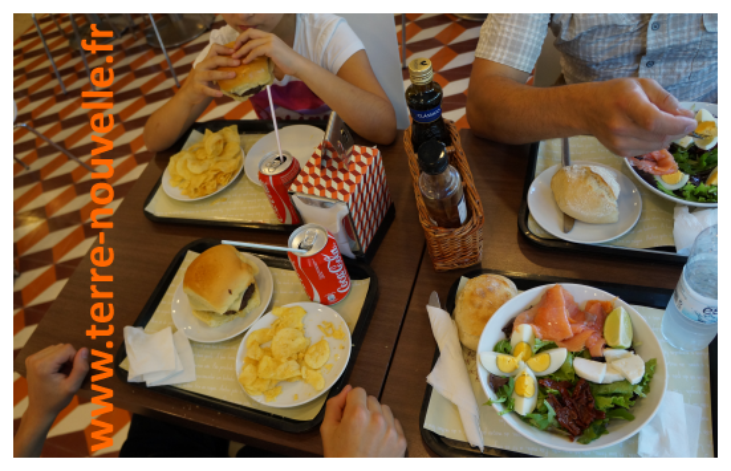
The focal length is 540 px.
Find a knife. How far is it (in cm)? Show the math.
Location: (567, 165)
Edge pixels: (565, 138), (568, 232)
Apparent span = √((568 - 565)² + (232 - 138)²) = 94 px
Physical span ≈ 14.9 cm
Depth = focal length · physical span / apparent span = 540 · 14.9 / 94 = 85.6 cm
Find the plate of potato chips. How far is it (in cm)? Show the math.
Location: (293, 354)
Edge pixels: (242, 388), (344, 321)
Apparent span = √((344 - 242)² + (388 - 321)²) = 122 px
Physical span ≈ 17.0 cm
Depth = focal length · physical span / apparent span = 540 · 17.0 / 122 = 75.2 cm
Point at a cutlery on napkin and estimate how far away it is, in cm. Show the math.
Location: (453, 372)
Edge pixels: (431, 293), (480, 450)
Apparent span = √((480 - 431)² + (450 - 293)²) = 164 px
Physical span ≈ 21.0 cm
Depth = focal length · physical span / apparent span = 540 · 21.0 / 164 = 69.1 cm
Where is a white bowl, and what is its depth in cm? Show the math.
Location: (641, 350)
Edge pixels: (487, 323), (657, 407)
Apparent span = √((657 - 487)² + (407 - 323)²) = 190 px
Physical span ≈ 21.9 cm
Depth = focal length · physical span / apparent span = 540 · 21.9 / 190 = 62.2 cm
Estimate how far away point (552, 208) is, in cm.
81.5
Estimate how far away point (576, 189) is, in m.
0.774
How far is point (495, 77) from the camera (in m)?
0.952
